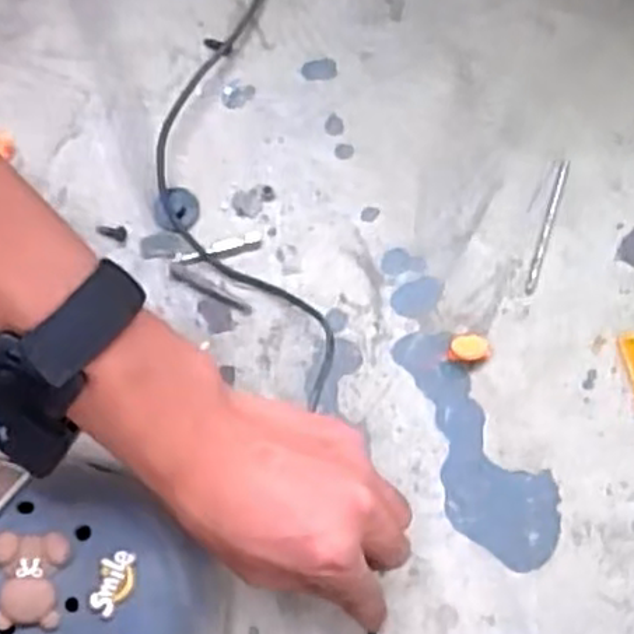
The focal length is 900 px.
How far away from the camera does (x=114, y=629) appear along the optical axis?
39.6 centimetres

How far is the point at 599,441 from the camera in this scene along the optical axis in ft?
1.488

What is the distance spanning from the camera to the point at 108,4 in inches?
22.03

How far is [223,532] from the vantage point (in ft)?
1.200

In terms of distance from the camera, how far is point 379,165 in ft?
1.688

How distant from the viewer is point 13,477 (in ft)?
1.382

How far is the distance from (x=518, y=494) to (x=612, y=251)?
0.144 metres

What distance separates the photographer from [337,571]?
1.181 ft

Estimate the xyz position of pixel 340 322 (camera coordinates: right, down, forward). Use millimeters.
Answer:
(13, 3, 487)

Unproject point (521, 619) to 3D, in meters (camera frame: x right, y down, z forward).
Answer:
(0.102, 0.151, 0.429)

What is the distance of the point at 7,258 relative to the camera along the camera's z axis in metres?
0.333

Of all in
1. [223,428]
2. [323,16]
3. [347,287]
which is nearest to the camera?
[223,428]

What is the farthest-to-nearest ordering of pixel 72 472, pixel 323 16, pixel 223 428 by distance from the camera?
1. pixel 323 16
2. pixel 72 472
3. pixel 223 428

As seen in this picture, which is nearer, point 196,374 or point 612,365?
point 196,374

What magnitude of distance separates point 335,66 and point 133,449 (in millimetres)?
275

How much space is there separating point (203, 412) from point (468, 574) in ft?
0.551

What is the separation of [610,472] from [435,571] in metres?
0.104

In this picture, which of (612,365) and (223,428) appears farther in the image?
(612,365)

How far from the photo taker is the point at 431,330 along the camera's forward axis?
480 millimetres

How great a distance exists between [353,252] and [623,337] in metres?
0.153

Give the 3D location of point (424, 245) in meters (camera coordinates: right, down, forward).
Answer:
(0.059, -0.039, 0.496)

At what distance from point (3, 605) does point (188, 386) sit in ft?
0.433

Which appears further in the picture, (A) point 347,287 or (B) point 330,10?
(B) point 330,10
